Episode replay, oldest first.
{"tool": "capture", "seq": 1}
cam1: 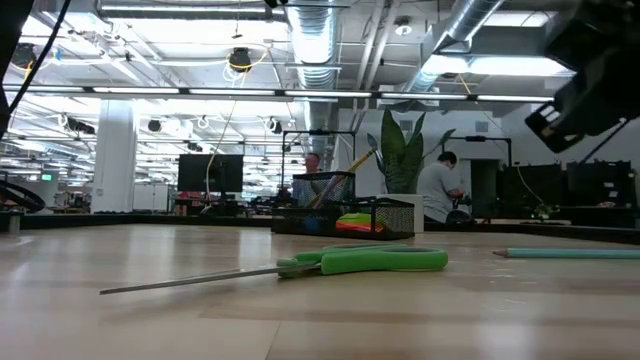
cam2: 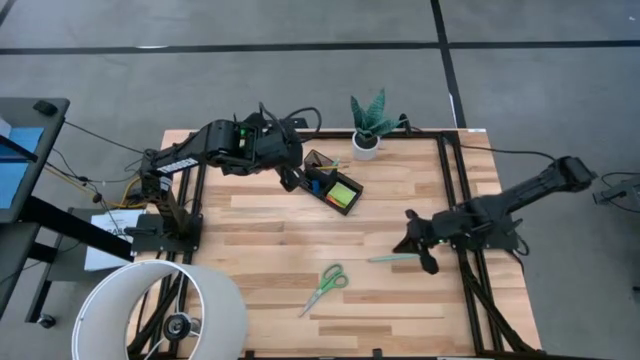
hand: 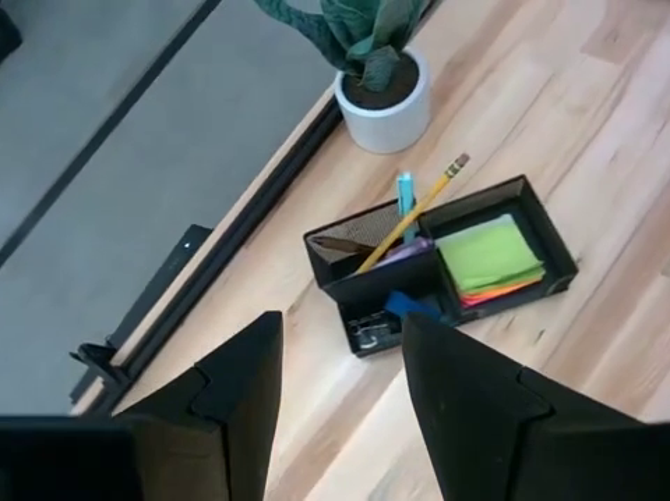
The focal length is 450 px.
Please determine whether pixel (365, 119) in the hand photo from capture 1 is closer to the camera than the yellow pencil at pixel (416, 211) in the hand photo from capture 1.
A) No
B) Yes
A) No
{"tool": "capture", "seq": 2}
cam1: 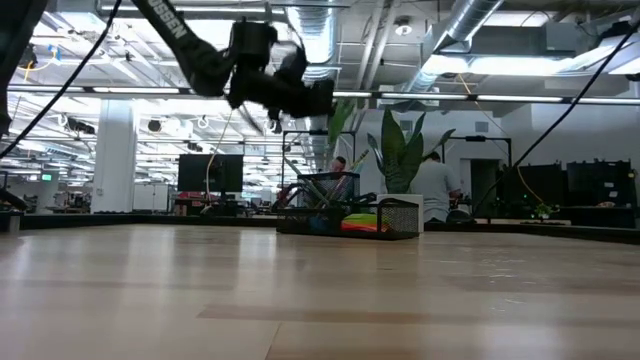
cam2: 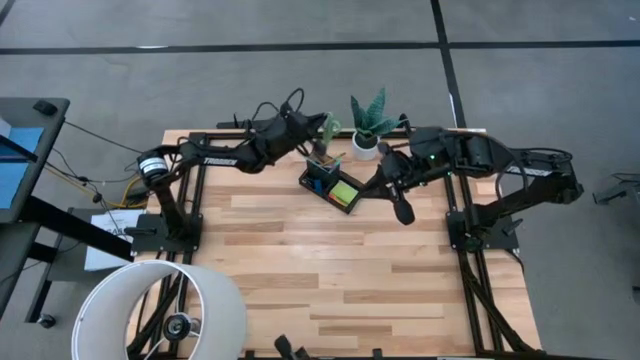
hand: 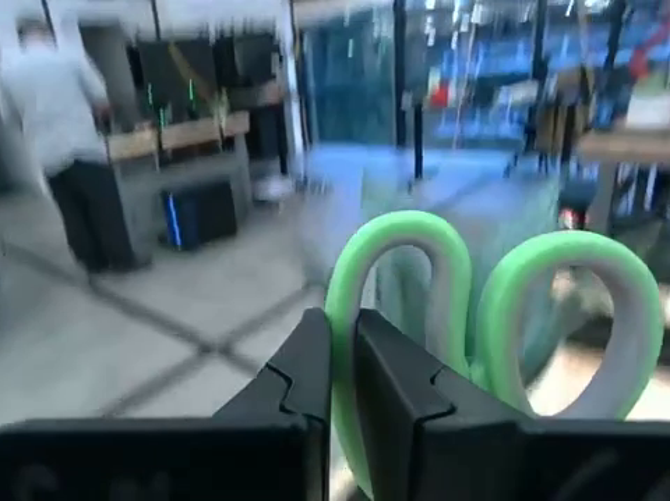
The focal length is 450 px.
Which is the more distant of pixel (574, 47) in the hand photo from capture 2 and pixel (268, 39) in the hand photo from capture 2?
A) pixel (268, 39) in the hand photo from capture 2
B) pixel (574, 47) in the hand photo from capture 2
A) pixel (268, 39) in the hand photo from capture 2
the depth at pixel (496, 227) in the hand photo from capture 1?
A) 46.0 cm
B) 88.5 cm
A) 46.0 cm
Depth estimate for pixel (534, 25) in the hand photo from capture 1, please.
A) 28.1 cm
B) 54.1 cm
B) 54.1 cm
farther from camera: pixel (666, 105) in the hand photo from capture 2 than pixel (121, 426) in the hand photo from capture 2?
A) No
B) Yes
B) Yes
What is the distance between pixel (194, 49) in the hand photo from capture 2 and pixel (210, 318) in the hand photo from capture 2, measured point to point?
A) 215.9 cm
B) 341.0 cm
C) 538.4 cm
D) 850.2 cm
A) 215.9 cm
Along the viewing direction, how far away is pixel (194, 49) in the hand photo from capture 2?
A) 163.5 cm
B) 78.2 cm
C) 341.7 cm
C) 341.7 cm
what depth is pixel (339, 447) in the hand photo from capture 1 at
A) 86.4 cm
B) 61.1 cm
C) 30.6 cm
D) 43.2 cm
D) 43.2 cm
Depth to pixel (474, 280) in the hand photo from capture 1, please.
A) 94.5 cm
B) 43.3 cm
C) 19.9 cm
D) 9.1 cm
B) 43.3 cm
